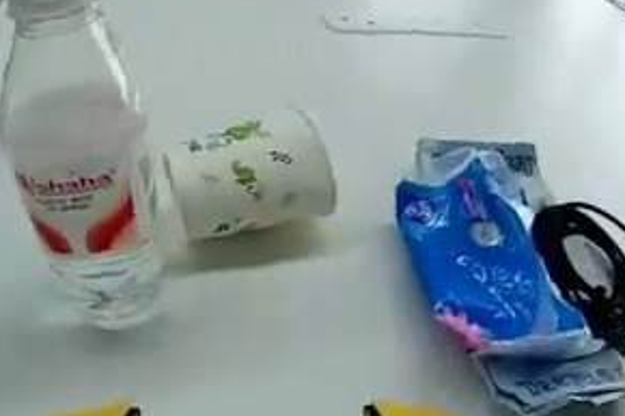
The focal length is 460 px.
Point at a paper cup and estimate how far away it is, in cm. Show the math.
Pixel: (244, 171)
Endpoints: (174, 203), (326, 154)
Span in pixels = √((326 − 174)² + (203 − 154)²) = 160 px
Actual span ≈ 8.3 cm
Depth = focal length × actual span ÷ span in pixels = 460 × 8.3 ÷ 160 = 23.9 cm
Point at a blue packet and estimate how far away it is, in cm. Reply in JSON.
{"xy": [481, 268], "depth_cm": 22.6}
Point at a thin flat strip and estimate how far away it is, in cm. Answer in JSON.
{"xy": [412, 26], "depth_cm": 53.9}
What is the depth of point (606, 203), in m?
0.308
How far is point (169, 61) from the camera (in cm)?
43.2
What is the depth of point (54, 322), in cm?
22.2
